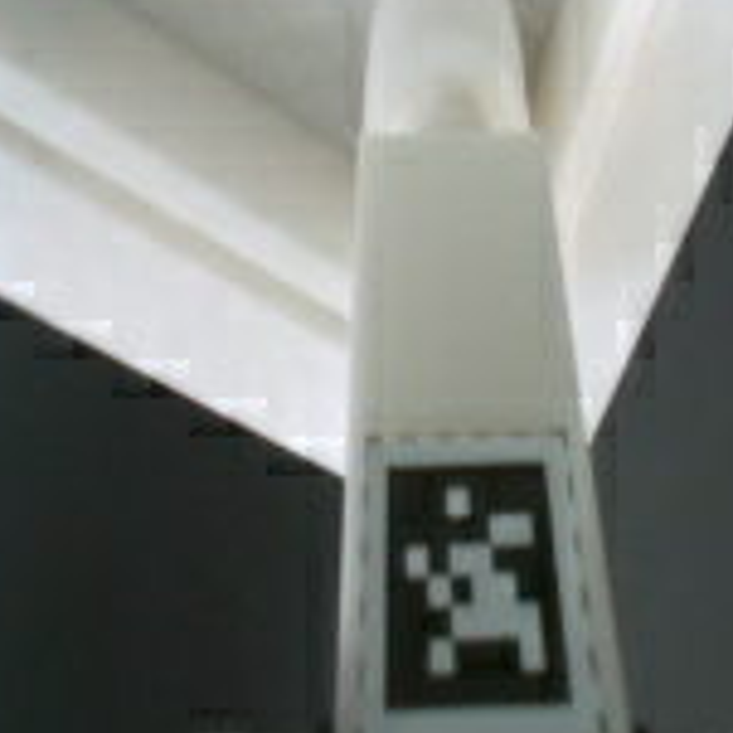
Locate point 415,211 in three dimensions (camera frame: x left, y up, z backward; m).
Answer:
(-0.006, 0.011, -0.099)

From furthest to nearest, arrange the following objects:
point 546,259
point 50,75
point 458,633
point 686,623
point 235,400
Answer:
point 686,623 → point 235,400 → point 50,75 → point 546,259 → point 458,633

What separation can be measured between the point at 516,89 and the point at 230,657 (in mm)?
146

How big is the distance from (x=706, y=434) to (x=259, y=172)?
125 mm

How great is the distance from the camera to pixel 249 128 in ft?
0.525

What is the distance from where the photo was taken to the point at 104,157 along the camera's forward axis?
0.146 meters

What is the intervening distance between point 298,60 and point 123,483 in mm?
91

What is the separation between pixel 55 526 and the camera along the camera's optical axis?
0.732ft

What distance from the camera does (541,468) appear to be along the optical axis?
8.2cm

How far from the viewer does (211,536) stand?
222 millimetres

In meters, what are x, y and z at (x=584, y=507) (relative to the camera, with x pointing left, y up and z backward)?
(-0.023, -0.008, -0.080)

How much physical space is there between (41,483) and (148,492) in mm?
28

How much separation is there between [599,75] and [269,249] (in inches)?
2.57

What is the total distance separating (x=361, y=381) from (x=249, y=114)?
0.084m

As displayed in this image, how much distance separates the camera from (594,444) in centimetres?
20.4

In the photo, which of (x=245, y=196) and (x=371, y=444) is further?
(x=245, y=196)

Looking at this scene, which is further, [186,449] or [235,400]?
[186,449]

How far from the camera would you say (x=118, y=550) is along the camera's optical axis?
226 mm

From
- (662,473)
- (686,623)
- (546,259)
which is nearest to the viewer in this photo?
(546,259)

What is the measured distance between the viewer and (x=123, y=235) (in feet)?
0.499

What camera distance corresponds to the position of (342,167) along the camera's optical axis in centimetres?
16.6

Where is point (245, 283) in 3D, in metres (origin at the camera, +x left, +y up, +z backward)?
(0.024, 0.009, -0.155)

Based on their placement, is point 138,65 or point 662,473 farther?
point 662,473
